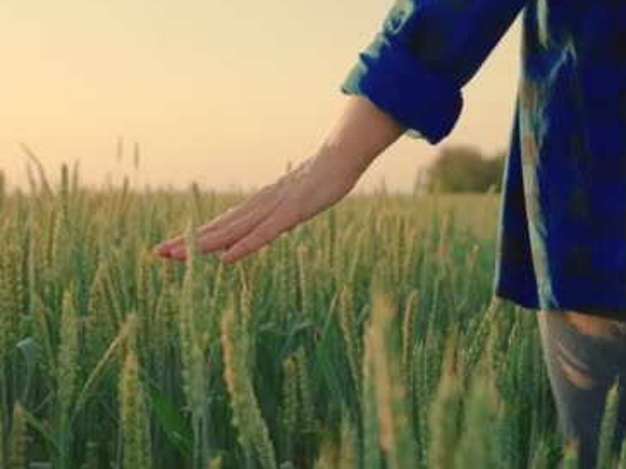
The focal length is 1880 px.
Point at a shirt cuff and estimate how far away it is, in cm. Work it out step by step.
Pixel: (405, 90)
Edge pixels: (360, 59), (453, 124)
Span in the image = √((453 - 360)² + (124 - 59)²) = 113 px
Real span ≈ 12.0 cm
Depth = focal length × real span / span in the image = 1880 × 12.0 / 113 = 199.6 cm
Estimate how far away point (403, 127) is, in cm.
199.1
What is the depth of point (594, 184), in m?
1.991
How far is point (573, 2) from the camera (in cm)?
204.9
